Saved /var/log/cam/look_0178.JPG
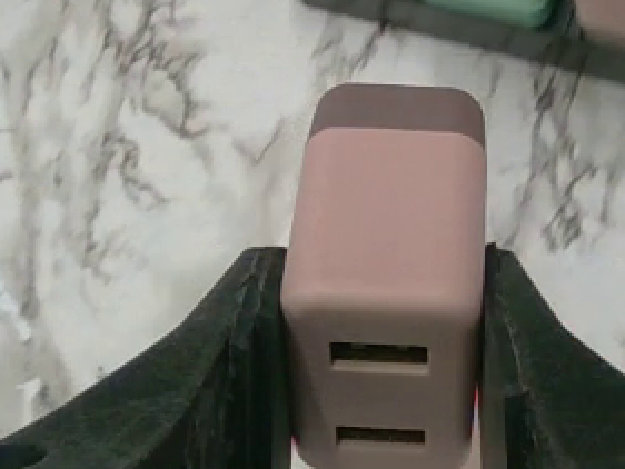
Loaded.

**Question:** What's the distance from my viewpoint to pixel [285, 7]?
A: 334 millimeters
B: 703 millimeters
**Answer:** A: 334 millimeters

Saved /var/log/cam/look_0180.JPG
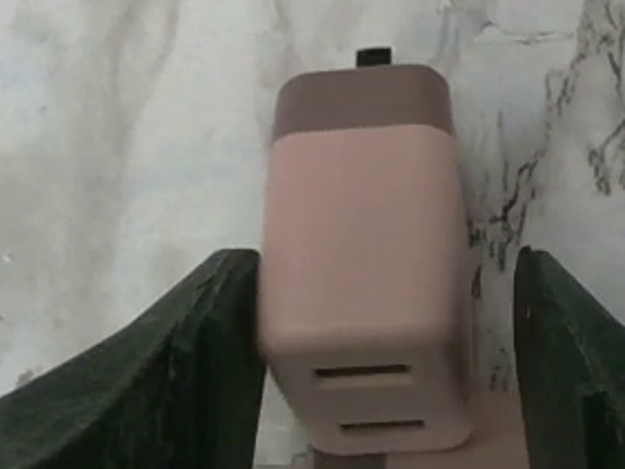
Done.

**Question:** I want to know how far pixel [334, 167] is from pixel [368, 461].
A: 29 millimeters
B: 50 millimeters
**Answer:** B: 50 millimeters

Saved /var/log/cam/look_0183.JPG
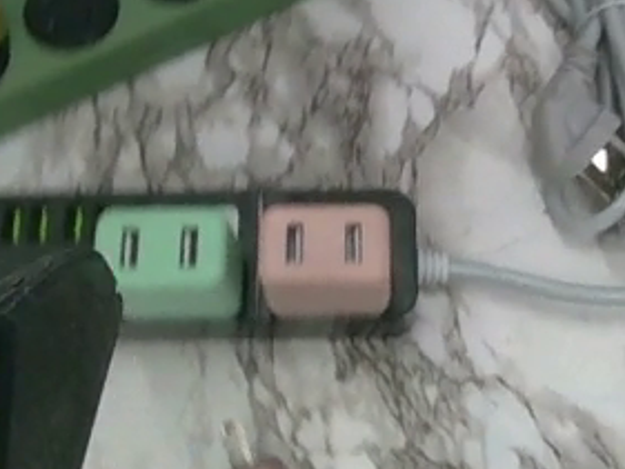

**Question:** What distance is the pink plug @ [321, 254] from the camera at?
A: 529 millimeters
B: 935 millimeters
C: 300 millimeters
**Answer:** C: 300 millimeters

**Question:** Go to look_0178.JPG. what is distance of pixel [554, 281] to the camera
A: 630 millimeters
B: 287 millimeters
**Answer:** B: 287 millimeters

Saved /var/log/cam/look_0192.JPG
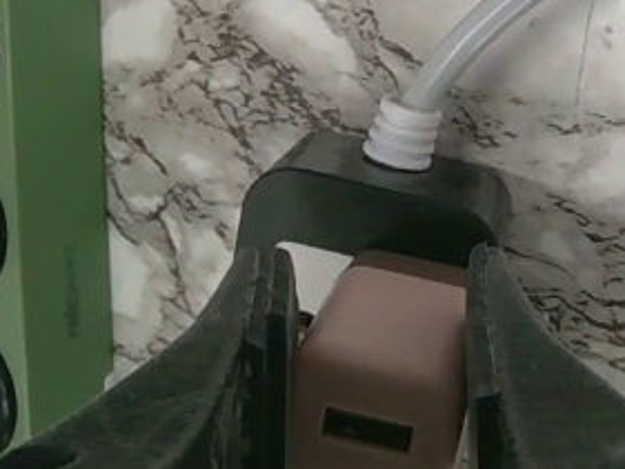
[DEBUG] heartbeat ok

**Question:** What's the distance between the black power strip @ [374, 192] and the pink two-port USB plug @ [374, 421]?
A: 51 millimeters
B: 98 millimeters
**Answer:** A: 51 millimeters

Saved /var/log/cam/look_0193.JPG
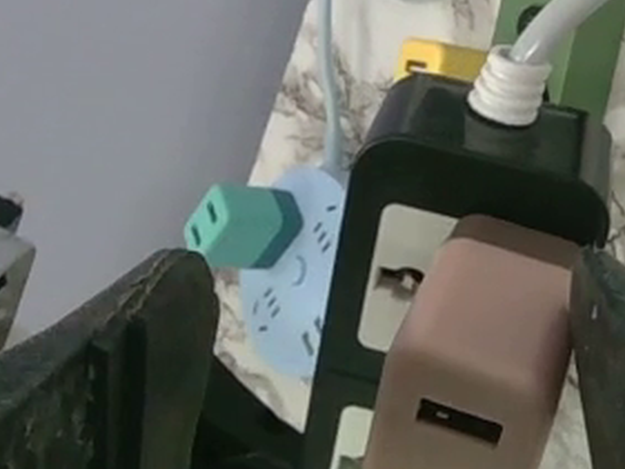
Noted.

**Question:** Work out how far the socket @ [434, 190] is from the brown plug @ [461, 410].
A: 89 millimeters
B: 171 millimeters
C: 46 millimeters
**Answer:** C: 46 millimeters

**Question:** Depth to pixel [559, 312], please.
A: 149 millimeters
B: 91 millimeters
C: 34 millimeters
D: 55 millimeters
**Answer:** A: 149 millimeters

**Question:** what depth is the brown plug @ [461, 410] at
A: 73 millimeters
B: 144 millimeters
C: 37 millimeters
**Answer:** B: 144 millimeters

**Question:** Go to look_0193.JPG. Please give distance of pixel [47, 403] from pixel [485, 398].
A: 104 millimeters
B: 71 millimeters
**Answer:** B: 71 millimeters

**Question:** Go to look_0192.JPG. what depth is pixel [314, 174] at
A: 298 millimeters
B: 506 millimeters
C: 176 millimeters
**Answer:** C: 176 millimeters

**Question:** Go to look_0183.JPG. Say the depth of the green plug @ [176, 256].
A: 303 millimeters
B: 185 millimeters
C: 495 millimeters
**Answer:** A: 303 millimeters

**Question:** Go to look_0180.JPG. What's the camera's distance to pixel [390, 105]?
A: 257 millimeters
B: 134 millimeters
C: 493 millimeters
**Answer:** B: 134 millimeters

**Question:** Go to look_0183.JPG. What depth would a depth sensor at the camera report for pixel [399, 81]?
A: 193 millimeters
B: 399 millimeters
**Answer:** B: 399 millimeters

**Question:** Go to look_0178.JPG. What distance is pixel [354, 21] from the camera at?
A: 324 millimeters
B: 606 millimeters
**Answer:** A: 324 millimeters

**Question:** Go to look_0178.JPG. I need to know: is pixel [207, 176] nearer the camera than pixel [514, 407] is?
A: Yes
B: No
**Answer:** B: No

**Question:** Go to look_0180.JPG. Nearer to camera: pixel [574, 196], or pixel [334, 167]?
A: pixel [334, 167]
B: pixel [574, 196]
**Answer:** A: pixel [334, 167]

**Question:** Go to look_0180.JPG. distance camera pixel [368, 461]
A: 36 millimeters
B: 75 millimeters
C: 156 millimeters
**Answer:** C: 156 millimeters

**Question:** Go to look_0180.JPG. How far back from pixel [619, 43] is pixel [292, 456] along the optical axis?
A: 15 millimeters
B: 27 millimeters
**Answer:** B: 27 millimeters

